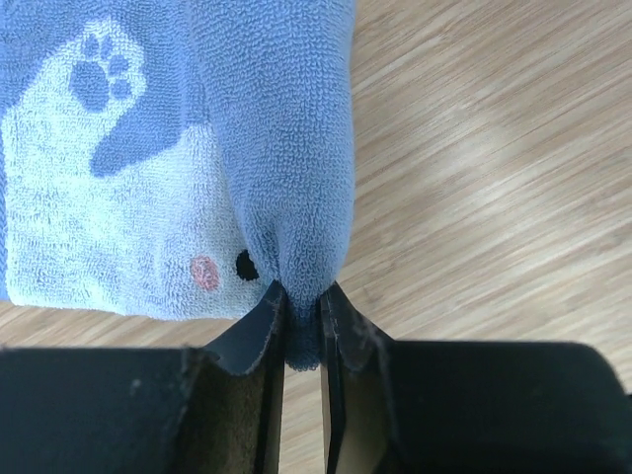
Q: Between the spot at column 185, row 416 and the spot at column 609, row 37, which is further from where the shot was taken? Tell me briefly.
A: The spot at column 609, row 37, it's more distant.
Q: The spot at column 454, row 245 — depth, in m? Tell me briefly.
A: It's 0.159 metres away.
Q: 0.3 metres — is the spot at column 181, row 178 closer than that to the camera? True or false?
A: true
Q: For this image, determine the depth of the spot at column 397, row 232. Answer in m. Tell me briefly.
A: About 0.161 metres from the camera.
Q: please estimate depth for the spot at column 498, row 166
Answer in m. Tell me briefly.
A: I'd say 0.151 metres.
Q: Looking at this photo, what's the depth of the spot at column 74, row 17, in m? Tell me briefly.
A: It's 0.149 metres away.
